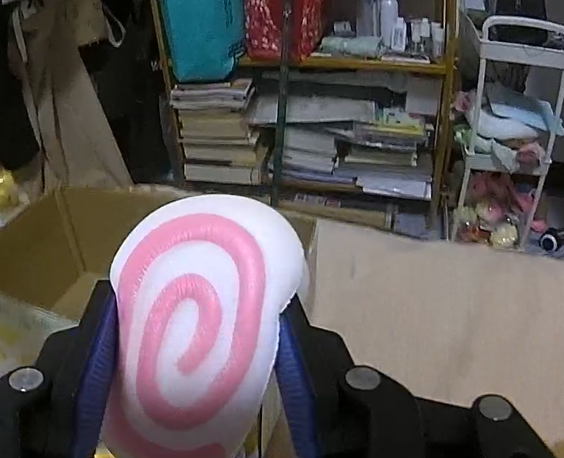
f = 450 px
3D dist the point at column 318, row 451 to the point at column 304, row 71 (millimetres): 1043
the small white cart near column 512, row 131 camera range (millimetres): 824
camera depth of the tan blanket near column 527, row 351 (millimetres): 353
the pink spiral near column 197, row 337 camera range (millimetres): 103
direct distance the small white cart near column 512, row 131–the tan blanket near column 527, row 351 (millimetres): 611
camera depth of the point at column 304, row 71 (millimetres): 1029
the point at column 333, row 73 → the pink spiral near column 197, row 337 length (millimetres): 1011
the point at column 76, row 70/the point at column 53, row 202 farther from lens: point at column 76, row 70
